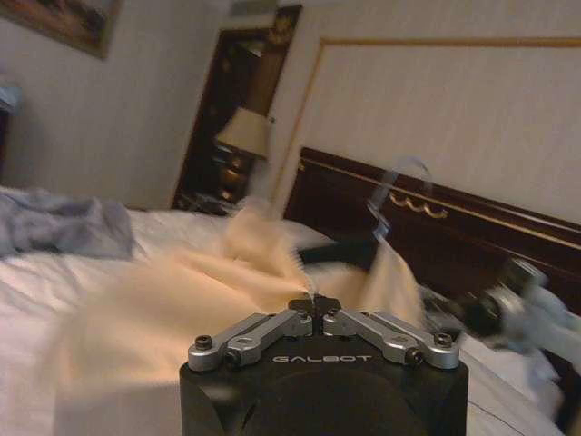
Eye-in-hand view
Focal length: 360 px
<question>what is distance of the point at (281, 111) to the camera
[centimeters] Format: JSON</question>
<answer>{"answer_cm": 291.3}</answer>
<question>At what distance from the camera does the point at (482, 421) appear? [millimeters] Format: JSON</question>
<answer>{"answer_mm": 809}</answer>
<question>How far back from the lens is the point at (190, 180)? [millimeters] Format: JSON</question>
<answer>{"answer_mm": 3886}</answer>
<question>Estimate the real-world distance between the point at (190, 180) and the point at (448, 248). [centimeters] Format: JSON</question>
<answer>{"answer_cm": 285.9}</answer>
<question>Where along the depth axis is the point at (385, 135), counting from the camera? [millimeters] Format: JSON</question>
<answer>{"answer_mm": 2238}</answer>
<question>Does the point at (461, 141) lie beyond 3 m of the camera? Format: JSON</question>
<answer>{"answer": false}</answer>
